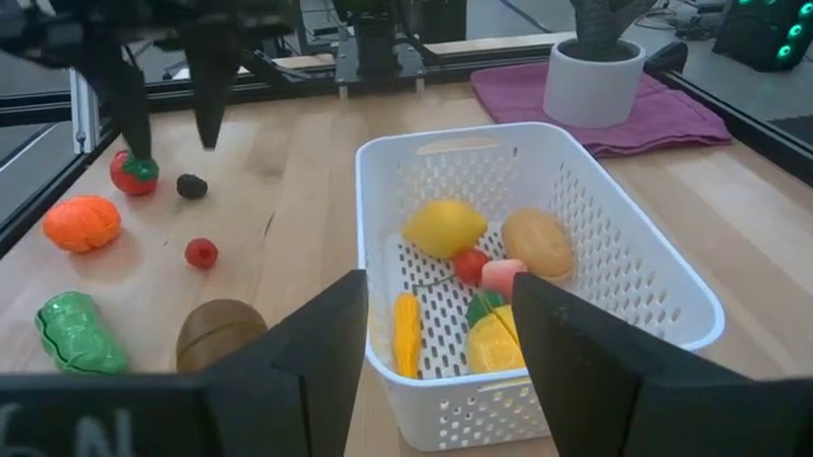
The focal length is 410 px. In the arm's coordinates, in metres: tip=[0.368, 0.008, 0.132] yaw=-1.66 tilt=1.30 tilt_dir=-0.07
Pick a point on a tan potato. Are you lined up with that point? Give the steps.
Tan potato: at (537, 241)
Spot straight below the gripper: below the picture
Gap right in the picture ≈ 0.072 m
Gap up in the picture ≈ 0.144 m
Picture right, in the arm's axes = (cos(yaw), sin(yaw)) = (cos(-1.66), sin(-1.66)) = (-0.089, -0.996)
Picture up, in the arm's axes = (-sin(yaw), cos(yaw)) = (0.996, -0.089)
Move = gap right × picture right + gap up × picture up = 0.072 × (-0.089, -0.996) + 0.144 × (0.996, -0.089) = (0.137, -0.085) m
Goal = tip + move = (0.368, 0.008) + (0.137, -0.085) = (0.505, -0.077) m
Distance to move = √(0.137² + (-0.085)²) = 0.161 m
Lined up (within 0.02 m)? 0.161 ≥ 0.02, so no
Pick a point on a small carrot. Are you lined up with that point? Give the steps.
Small carrot: at (405, 333)
Spot straight below the gripper: below the picture
Gap right in the picture ≈ -0.019 m
Gap up in the picture ≈ 0.093 m
Picture right, in the arm's axes = (cos(yaw), sin(yaw)) = (cos(-1.66), sin(-1.66)) = (-0.089, -0.996)
Picture up, in the arm's axes = (-sin(yaw), cos(yaw)) = (0.996, -0.089)
Move = gap right × picture right + gap up × picture up = -0.019 × (-0.089, -0.996) + 0.093 × (0.996, -0.089) = (0.094, 0.011) m
Goal = tip + move = (0.368, 0.008) + (0.094, 0.011) = (0.462, 0.019) m
Distance to move = √(0.094² + 0.011²) = 0.095 m
Lined up (within 0.02 m)? 0.095 ≥ 0.02, so no
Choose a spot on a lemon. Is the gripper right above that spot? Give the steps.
Lemon: at (443, 227)
Spot straight below the gripper: below the picture
Gap right in the picture ≈ 0.009 m
Gap up in the picture ≈ 0.163 m
Picture right, in the arm's axes = (cos(yaw), sin(yaw)) = (cos(-1.66), sin(-1.66)) = (-0.089, -0.996)
Picture up, in the arm's axes = (-sin(yaw), cos(yaw)) = (0.996, -0.089)
Move = gap right × picture right + gap up × picture up = 0.009 × (-0.089, -0.996) + 0.163 × (0.996, -0.089) = (0.162, -0.023) m
Goal = tip + move = (0.368, 0.008) + (0.162, -0.023) = (0.530, -0.015) m
Distance to move = √(0.162² + (-0.023)²) = 0.164 m
Lined up (within 0.02 m)? 0.164 ≥ 0.02, so no
